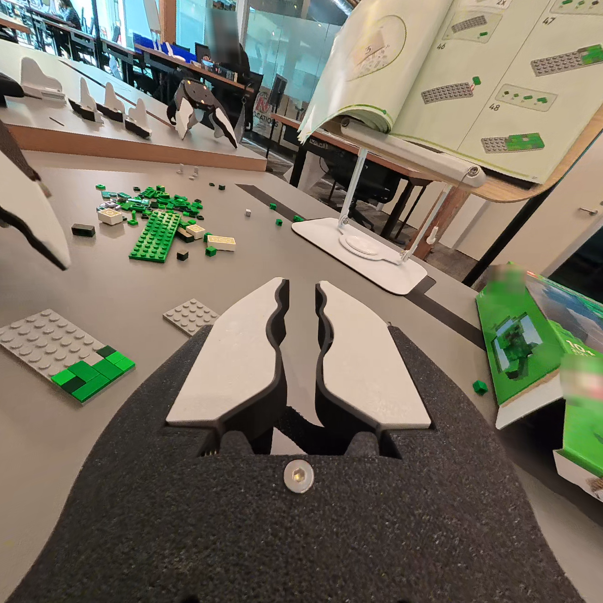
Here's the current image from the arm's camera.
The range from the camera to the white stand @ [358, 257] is 41.7 cm.
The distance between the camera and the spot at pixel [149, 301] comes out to 21.7 cm.
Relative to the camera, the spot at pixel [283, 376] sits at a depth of 8.0 cm.
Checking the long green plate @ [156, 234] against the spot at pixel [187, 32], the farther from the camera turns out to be the spot at pixel [187, 32].
